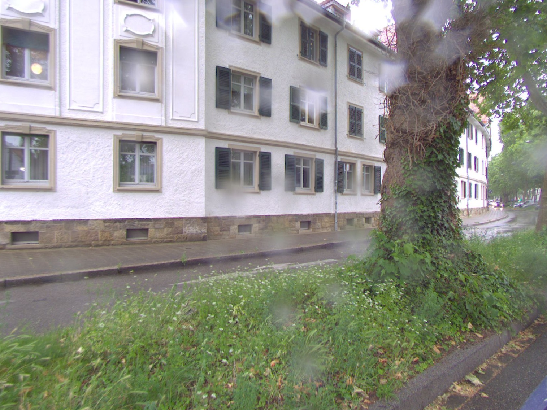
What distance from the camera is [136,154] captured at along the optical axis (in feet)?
39.4

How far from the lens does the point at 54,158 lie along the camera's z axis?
35.6 ft

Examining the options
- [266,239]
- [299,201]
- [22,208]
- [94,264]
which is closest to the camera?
[94,264]

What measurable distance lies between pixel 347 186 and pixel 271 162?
566 centimetres

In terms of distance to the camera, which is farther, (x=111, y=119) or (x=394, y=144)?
(x=111, y=119)

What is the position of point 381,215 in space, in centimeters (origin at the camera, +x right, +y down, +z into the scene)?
(151, 14, 502)

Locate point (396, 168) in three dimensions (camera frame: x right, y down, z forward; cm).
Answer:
(171, -48, 498)

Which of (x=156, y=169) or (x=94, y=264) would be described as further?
(x=156, y=169)

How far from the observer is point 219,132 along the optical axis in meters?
13.3

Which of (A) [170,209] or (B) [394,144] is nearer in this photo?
(B) [394,144]

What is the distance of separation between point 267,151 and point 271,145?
0.37m

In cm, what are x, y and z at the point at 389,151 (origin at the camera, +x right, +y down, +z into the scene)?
(165, -74, 509)

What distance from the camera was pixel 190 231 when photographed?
12529mm

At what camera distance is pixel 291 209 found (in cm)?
1570

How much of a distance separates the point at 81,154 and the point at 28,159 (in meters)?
1.44

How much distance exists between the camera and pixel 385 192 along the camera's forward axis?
5102 millimetres

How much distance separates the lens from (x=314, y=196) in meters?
16.7

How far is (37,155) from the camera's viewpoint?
11195mm

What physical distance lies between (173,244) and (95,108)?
15.9 feet

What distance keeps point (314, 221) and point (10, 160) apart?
1163 cm

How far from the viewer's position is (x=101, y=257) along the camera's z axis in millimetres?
9230

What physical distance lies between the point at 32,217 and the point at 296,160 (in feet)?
32.7

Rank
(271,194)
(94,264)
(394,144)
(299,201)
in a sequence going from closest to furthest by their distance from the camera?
1. (394,144)
2. (94,264)
3. (271,194)
4. (299,201)
